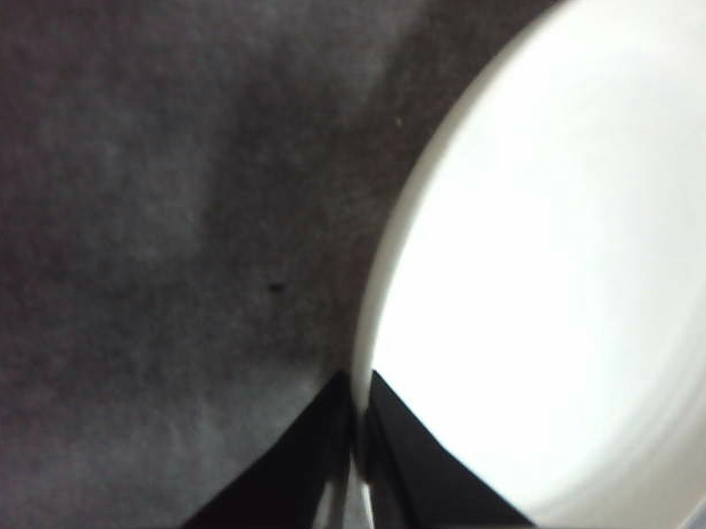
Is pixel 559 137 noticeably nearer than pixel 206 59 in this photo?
No

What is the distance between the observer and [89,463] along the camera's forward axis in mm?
112

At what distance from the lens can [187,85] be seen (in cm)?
10.0

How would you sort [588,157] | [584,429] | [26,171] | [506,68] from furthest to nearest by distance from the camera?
[584,429] → [588,157] → [506,68] → [26,171]

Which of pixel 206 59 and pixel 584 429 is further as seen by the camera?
pixel 584 429

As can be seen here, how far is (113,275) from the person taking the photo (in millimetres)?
104

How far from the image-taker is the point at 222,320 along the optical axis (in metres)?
0.118

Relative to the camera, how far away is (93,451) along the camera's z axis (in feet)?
0.368

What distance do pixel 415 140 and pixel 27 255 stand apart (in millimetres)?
88

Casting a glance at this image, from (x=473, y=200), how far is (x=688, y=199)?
9.2cm

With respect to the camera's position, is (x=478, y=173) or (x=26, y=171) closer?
(x=26, y=171)

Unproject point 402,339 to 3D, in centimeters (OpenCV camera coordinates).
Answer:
(1.3, 1.9, 13.2)

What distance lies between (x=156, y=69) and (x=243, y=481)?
2.91 inches

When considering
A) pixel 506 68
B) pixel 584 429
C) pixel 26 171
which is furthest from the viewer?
pixel 584 429

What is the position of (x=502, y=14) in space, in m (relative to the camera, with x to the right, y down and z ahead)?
(0.038, -0.064, 0.133)

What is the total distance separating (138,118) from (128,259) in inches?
1.09

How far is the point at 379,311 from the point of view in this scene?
12.9 centimetres

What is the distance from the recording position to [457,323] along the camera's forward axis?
141 millimetres

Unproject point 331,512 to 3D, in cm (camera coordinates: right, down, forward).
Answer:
(-0.4, 4.4, 9.3)

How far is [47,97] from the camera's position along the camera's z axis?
89 millimetres

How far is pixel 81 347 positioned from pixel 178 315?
0.019m

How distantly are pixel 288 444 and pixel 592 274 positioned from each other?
0.117 meters

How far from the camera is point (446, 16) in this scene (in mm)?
125
